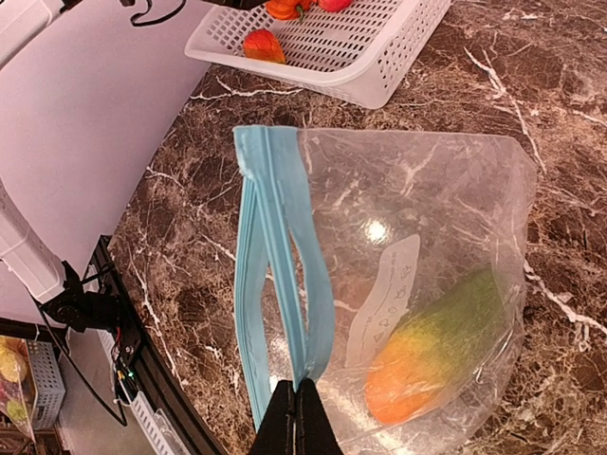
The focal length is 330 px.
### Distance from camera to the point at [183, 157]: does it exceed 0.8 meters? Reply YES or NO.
NO

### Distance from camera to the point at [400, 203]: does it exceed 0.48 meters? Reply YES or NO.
NO

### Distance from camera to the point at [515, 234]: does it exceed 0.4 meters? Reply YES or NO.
NO

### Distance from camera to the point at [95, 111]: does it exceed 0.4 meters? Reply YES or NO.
YES

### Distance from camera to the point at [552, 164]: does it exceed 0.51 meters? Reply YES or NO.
NO

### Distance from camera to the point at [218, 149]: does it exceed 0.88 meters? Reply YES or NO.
NO

